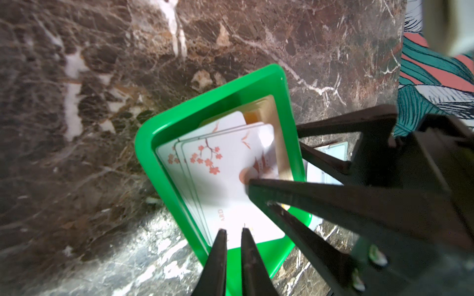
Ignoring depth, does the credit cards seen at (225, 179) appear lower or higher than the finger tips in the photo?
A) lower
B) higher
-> B
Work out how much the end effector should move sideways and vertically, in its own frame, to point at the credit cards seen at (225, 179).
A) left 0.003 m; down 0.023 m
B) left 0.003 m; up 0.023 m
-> B
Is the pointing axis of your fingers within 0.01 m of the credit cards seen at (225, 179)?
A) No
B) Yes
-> A
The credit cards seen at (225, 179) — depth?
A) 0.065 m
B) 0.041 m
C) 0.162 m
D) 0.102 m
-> D
